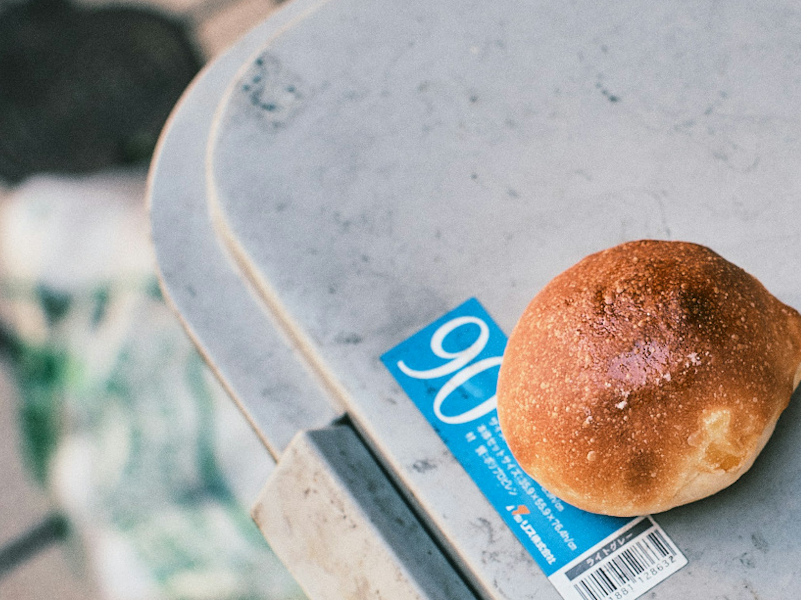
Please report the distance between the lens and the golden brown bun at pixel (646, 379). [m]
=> 0.755
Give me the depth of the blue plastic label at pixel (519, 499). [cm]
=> 78.7
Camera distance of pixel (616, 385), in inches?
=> 29.8
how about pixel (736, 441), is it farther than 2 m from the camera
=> nope
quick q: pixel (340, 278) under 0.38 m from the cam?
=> nope
